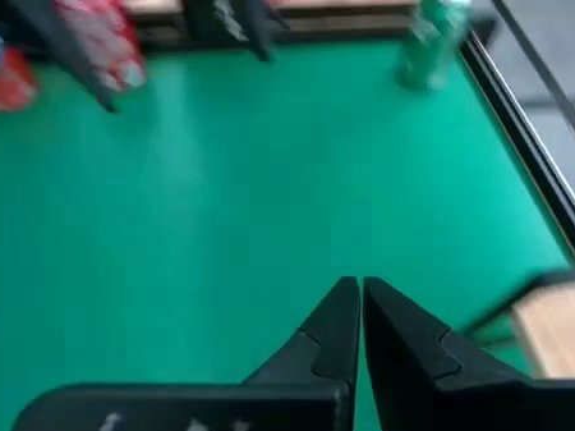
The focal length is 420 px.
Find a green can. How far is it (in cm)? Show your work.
Position in the image: (449, 27)
Edges: (410, 33), (455, 50)
Apparent size = √((455 − 410)² + (50 − 33)²) = 48 px
True size ≈ 5.9 cm
Distance = focal length × true size / apparent size = 420 × 5.9 / 48 = 51.6 cm
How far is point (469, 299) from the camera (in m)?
0.415
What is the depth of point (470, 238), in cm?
44.9
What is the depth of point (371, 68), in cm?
56.8
